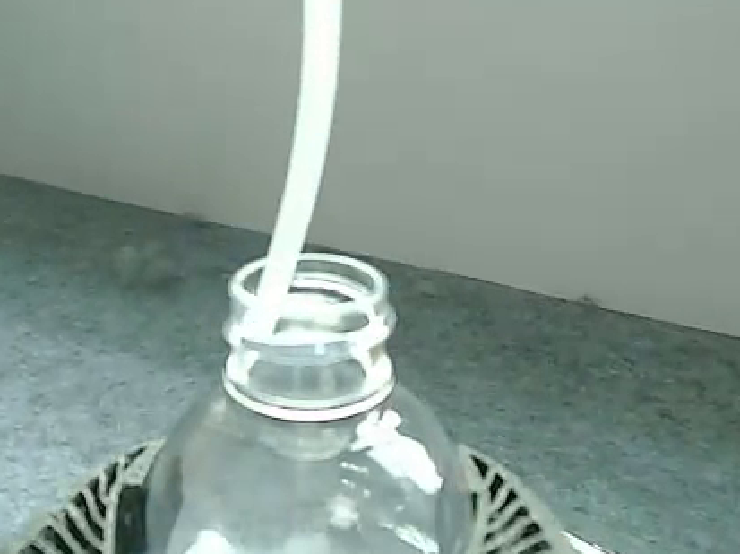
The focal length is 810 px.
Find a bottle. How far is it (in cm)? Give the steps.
Pixel: (312, 501)
Edges: (147, 496), (472, 496)
Span in the image = 472 - 147 = 325 px
Physical span: about 4.6 cm
Depth = focal length * physical span / span in the image = 810 * 4.6 / 325 = 11.5 cm
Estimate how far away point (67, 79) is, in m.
0.532
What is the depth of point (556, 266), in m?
0.458
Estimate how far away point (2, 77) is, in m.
0.551
